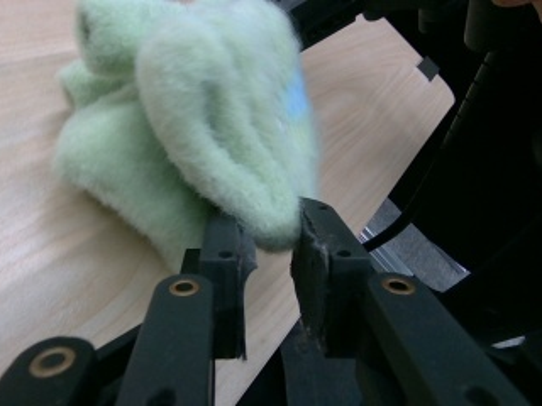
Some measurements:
Point to the fuzzy green toy. Not visible? Then just say "skip". -> (202, 127)
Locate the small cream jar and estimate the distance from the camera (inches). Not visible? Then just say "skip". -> skip
